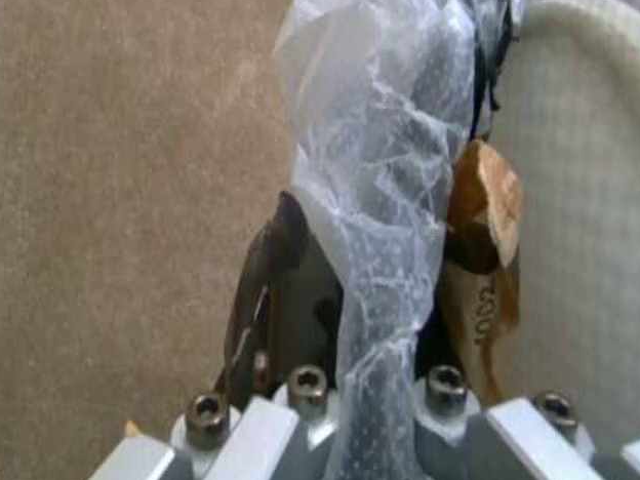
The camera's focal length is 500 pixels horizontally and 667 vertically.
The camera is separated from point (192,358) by 0.449 m.
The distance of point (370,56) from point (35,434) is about 0.362 m.
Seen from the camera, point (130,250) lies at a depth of 0.456 m.
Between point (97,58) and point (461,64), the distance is 0.473 m.
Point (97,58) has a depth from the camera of 0.505 m.
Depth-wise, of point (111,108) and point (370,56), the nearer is point (370,56).
